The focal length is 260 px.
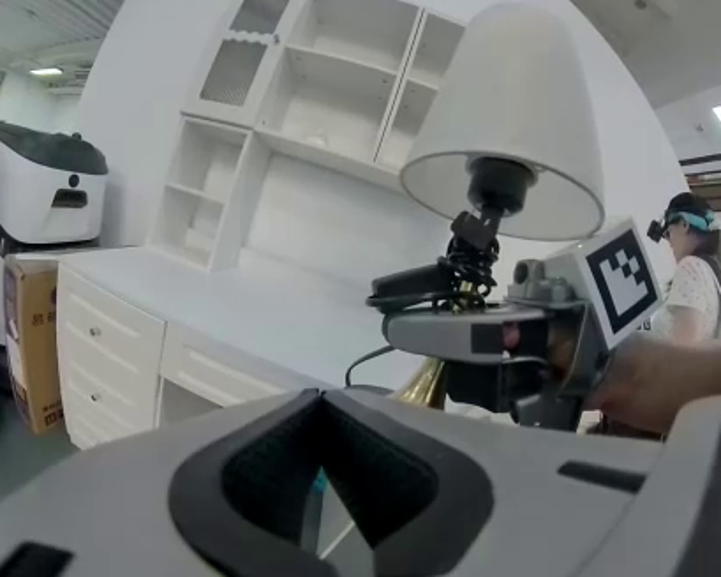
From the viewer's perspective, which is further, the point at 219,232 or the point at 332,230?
the point at 332,230

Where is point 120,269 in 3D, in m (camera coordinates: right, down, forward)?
(-0.631, -0.041, 0.537)

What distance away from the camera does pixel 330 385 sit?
513mm

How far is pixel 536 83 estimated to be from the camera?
0.415ft

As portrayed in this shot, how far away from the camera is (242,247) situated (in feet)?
3.325

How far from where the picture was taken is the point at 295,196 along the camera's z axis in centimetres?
100.1

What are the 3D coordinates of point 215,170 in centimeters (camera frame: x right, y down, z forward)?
(-60.8, -50.3, 95.9)

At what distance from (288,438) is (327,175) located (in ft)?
3.407

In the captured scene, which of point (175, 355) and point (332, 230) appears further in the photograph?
point (332, 230)

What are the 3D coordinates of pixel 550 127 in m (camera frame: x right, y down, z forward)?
(0.114, -0.090, 0.125)

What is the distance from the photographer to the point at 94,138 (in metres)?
0.852

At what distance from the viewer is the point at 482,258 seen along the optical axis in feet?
0.637

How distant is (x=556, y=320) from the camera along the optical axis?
0.530 feet

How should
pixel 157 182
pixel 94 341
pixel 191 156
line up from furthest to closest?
pixel 157 182 > pixel 191 156 > pixel 94 341

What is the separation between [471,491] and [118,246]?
1563 millimetres

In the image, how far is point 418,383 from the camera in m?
0.203

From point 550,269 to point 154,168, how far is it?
1.436 m

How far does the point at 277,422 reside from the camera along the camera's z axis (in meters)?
0.081

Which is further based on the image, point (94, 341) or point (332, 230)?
point (332, 230)

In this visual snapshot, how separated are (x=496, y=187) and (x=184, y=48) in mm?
1549

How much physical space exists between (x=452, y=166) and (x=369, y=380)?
0.477 m

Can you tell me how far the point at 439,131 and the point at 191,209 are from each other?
3.707 feet

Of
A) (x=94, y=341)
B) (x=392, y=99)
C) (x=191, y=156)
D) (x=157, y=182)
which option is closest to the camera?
(x=94, y=341)
